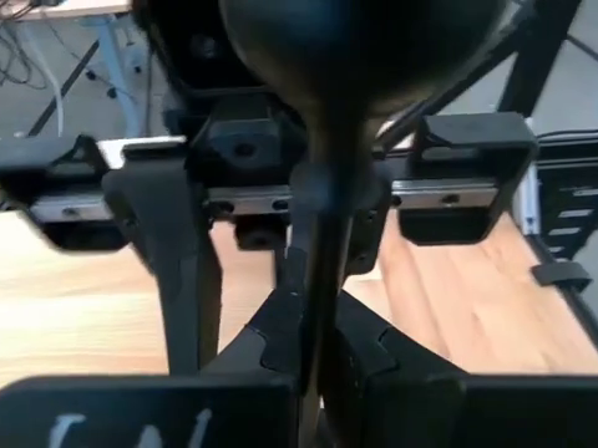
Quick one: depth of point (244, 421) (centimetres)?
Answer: About 3.6 cm from the camera.
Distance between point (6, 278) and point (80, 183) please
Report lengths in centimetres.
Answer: approx 25.0 cm
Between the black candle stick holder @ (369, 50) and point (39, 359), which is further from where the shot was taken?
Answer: Point (39, 359), by depth.
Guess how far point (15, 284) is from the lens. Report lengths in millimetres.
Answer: Maybe 311 mm.
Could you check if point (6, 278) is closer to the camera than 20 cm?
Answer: No.
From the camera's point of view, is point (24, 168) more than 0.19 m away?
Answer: No.
